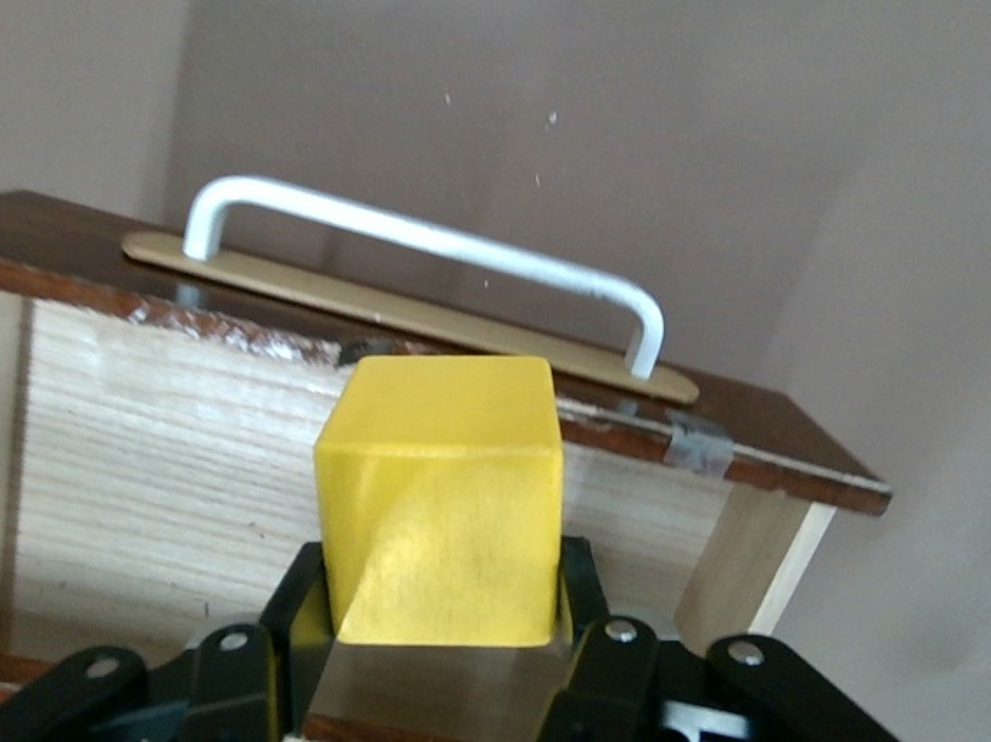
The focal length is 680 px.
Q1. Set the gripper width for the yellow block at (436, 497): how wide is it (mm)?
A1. Around 49 millimetres across.

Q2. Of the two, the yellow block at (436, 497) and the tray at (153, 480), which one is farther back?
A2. Looks like the tray.

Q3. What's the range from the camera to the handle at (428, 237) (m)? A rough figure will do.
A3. Somewhere near 0.23 metres.

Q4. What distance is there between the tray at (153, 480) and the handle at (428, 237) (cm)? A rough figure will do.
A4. About 17 centimetres, straight-line.

